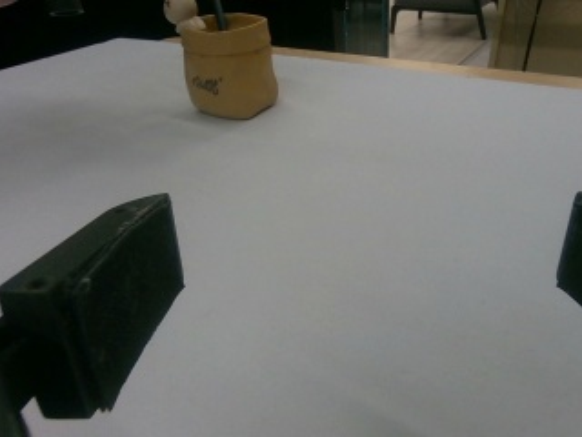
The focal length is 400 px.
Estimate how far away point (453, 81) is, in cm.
41.6
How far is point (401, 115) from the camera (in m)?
0.352
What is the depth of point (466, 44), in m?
3.025
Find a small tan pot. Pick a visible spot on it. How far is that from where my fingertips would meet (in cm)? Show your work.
Where the fingertips would meet: pixel (372, 241), depth ≈ 11.2 cm
Small tan pot: pixel (230, 64), depth ≈ 33.6 cm
Forward = object depth - fingertip depth = 33.6 - 11.2 = 22.4 cm
Right of the fingertips ≈ -10.4 cm
Down from the fingertips ≈ -13.7 cm
Total distance = √(forward² + right² + down²) = √(22.4² + (-10.4)² + (-13.7)²) = 28.2 cm
